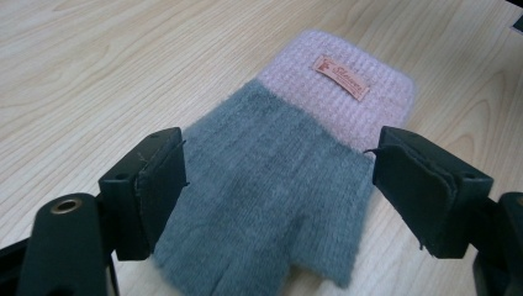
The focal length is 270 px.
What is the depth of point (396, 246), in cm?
14.3
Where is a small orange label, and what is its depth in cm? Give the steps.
Pixel: (331, 68)
Edges: (318, 59), (365, 93)
Size in the image = √((365 - 318)² + (93 - 59)²) = 58 px
True size ≈ 3.2 cm
Depth = focal length · true size / size in the image = 270 · 3.2 / 58 = 14.9 cm
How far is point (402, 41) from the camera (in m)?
0.220
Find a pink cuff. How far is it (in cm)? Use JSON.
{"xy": [353, 119], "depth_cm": 14.5}
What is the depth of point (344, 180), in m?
0.146
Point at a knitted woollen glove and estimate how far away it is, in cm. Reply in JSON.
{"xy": [268, 215], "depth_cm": 13.7}
